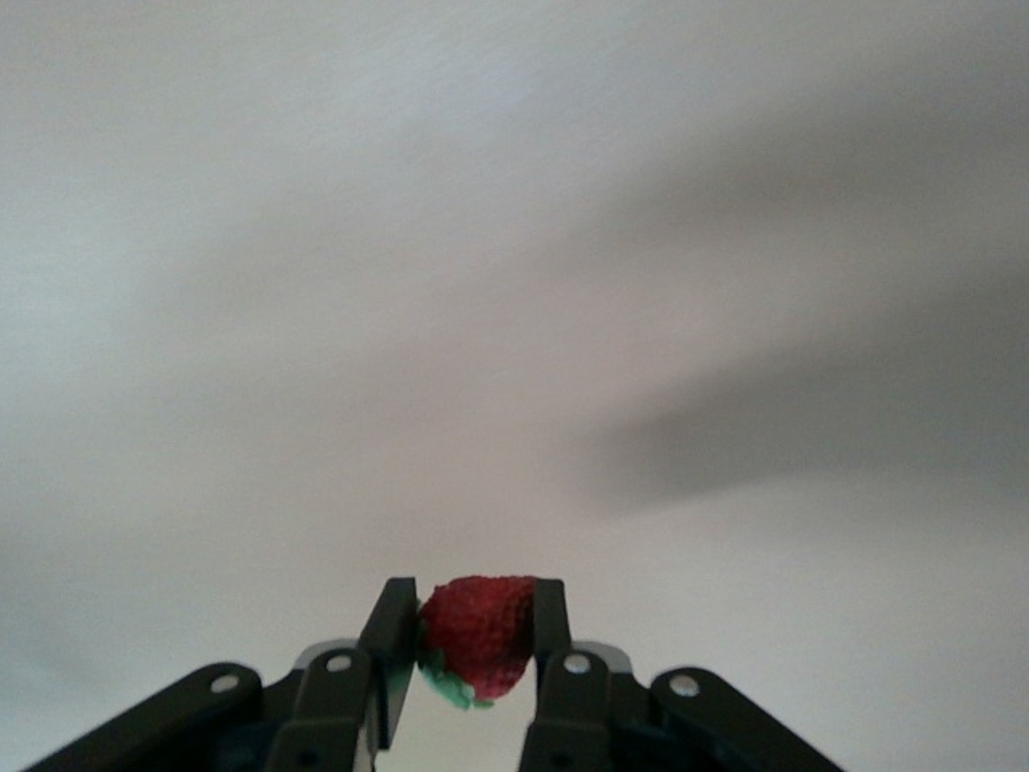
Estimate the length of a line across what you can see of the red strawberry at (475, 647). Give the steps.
True size ≈ 2.9 cm
Edges: (473, 703), (478, 577)
Size in the image = √((478 − 473)² + (703 − 577)²) = 126 px
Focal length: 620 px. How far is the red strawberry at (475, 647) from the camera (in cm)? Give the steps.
Depth = focal length × true size / size in the image = 620 × 2.9 / 126 = 14.3 cm
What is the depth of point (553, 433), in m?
0.25
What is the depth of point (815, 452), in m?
0.23
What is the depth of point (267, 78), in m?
0.21
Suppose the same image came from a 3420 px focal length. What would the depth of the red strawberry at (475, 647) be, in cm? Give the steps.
Depth = focal length × true size / size in the image = 3420 × 2.9 / 126 = 78.7 cm
